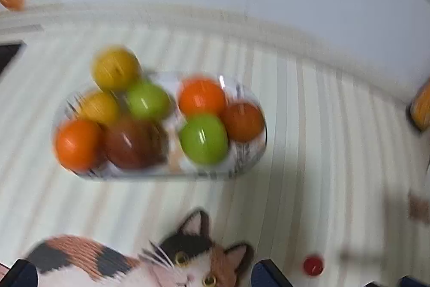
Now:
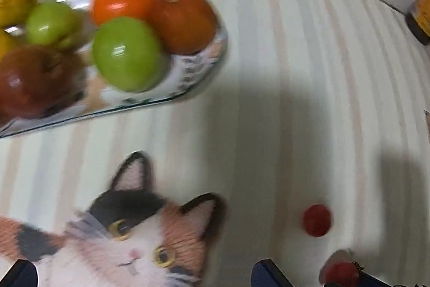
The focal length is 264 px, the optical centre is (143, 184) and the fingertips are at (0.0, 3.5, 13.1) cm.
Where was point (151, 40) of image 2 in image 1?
[223, 134]
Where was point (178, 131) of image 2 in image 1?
[227, 197]
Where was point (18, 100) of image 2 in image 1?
[127, 157]
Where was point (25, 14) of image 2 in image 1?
[128, 87]
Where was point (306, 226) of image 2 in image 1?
[305, 269]
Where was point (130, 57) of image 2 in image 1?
[207, 144]
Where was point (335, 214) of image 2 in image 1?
[326, 264]
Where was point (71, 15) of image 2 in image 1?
[166, 98]
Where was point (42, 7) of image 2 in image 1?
[143, 85]
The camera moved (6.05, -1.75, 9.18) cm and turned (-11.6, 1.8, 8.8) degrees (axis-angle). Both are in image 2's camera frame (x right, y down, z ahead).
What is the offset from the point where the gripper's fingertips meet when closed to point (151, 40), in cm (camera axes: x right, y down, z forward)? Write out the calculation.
Match in image 1: (223, 134)
Lens distortion: too large to triangulate
Depth ~ 17.1 cm
Right of the camera ~ 0.6 cm
Down from the camera ~ -10.4 cm
Offset = (right, down, depth) - fingertips = (0.6, -10.4, 17.1) - (0.0, 3.5, 13.1) = (0.6, -13.9, 4.0) cm
Between the fingers? no
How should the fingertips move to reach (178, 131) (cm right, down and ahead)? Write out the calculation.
Match in image 1: (227, 197)
Lens distortion: too large to triangulate
Depth ~ 21.4 cm
Right of the camera = (x - centre x) * depth / focal length = (178 - 143) * 21.4 / 264 = 2.8 cm
Down from the camera = (y - centre y) * depth / focal length = (131 - 184) * 21.4 / 264 = -4.3 cm
Offset = (right, down, depth) - fingertips = (2.8, -4.3, 21.4) - (0.0, 3.5, 13.1) = (2.8, -7.8, 8.3) cm
Between the fingers? no
